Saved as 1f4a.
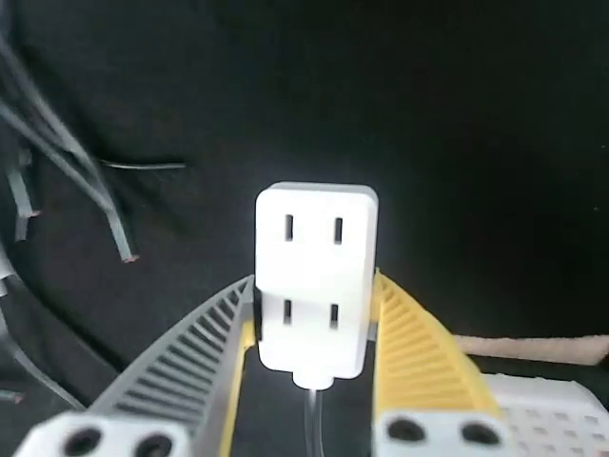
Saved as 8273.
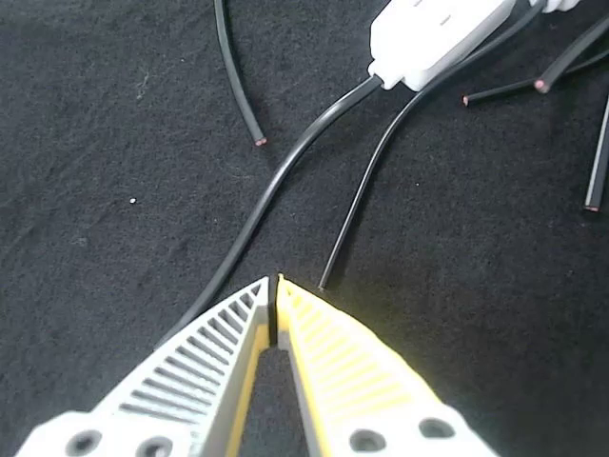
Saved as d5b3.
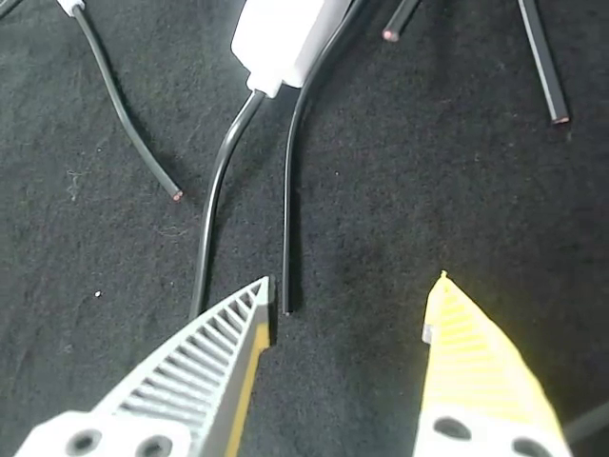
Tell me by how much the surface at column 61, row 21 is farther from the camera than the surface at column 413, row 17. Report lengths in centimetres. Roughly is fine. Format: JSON {"estimate_cm": 6}
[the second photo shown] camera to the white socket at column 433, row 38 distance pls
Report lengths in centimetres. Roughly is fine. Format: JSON {"estimate_cm": 14}
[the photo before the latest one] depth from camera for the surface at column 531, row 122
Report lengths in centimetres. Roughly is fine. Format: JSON {"estimate_cm": 15}
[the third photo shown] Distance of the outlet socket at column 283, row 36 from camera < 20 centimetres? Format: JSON {"estimate": true}
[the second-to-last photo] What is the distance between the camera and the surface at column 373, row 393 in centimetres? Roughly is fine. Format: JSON {"estimate_cm": 8}
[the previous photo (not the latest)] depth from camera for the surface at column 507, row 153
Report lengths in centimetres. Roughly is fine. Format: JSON {"estimate_cm": 15}
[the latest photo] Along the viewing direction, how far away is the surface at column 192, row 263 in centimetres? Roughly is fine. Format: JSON {"estimate_cm": 17}
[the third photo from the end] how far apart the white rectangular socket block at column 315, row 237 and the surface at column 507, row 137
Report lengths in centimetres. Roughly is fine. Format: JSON {"estimate_cm": 10}
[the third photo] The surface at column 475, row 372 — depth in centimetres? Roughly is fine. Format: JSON {"estimate_cm": 8}
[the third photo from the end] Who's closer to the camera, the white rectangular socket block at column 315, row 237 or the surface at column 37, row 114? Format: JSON {"estimate": "white rectangular socket block at column 315, row 237"}
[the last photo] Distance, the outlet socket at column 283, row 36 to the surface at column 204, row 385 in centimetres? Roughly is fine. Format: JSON {"estimate_cm": 11}
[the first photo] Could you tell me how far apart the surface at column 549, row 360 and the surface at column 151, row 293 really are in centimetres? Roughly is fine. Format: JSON {"estimate_cm": 17}
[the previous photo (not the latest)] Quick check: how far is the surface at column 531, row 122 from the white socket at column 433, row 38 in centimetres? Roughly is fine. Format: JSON {"estimate_cm": 5}
